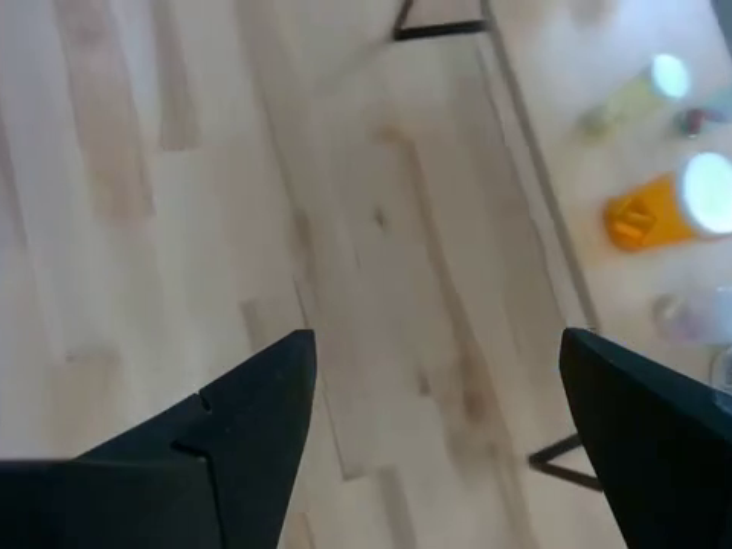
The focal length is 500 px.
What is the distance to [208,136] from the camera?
0.403 m

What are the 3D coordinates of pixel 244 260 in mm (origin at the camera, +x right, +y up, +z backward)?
(-94, 11, -394)

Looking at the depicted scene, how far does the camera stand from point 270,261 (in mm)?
398

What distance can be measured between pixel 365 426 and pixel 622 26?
353mm

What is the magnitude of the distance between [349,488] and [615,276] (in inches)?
9.88

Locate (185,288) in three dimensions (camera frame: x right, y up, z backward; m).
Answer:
(-0.135, -0.011, -0.381)

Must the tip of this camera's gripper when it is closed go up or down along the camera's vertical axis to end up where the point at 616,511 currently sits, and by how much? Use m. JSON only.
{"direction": "down", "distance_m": 0.026}

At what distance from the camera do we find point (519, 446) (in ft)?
1.373

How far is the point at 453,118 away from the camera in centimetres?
45.4

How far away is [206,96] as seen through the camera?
40.8cm

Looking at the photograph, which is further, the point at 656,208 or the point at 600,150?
the point at 600,150

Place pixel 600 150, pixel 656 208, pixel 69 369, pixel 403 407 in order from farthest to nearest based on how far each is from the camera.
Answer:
pixel 403 407
pixel 69 369
pixel 600 150
pixel 656 208

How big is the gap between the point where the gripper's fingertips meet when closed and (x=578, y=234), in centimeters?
22.5

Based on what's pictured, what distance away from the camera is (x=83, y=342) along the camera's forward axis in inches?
14.20

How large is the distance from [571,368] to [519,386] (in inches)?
13.57

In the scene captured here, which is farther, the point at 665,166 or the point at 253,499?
the point at 665,166

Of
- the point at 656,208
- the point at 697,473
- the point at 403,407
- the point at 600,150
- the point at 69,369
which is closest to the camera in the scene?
the point at 697,473

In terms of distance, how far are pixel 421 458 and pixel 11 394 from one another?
29.5 centimetres

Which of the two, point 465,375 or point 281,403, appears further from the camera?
point 465,375

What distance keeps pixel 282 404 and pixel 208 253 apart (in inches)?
12.94

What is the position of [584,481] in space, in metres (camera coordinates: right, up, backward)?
(0.195, -0.185, -0.425)

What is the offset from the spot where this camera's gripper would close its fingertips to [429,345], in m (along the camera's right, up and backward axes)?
(0.035, -0.042, -0.307)

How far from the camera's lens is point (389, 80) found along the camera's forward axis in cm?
44.6

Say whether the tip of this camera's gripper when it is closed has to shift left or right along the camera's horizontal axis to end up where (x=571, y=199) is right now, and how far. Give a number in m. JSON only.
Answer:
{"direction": "right", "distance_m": 0.110}

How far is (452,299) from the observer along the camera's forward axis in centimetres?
42.6

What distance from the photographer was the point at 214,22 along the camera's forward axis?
419mm

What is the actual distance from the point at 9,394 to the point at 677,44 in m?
0.529
